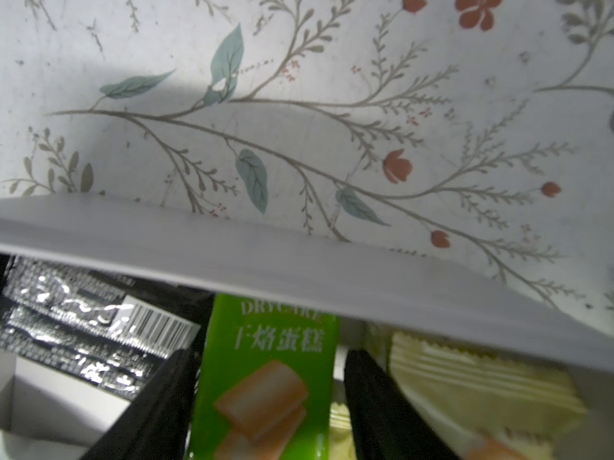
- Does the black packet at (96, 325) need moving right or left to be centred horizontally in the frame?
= right
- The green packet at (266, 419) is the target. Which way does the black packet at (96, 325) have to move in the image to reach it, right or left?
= right
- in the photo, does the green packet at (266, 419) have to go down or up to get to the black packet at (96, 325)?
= up
